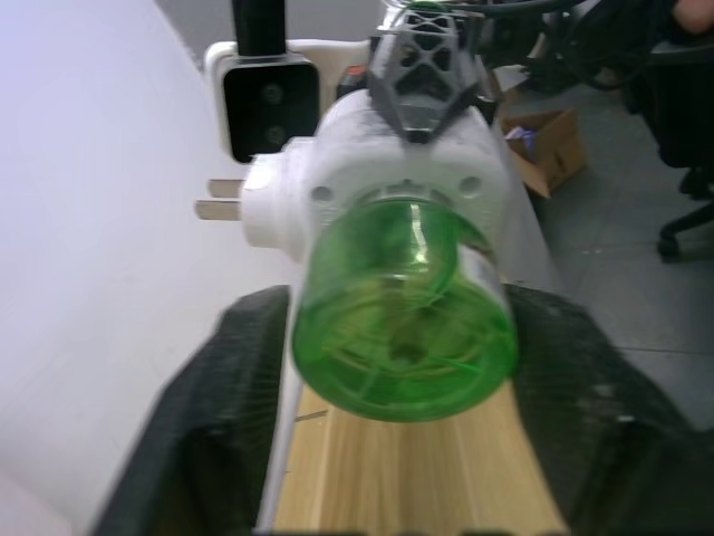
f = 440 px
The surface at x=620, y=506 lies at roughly 6 cm from the camera.
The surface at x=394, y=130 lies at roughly 10 cm from the camera.
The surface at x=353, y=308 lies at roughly 8 cm from the camera.
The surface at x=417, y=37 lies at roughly 12 cm from the camera.
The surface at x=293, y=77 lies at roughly 18 cm from the camera.
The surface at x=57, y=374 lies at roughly 29 cm from the camera.
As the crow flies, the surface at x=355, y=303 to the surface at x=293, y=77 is 13 cm.
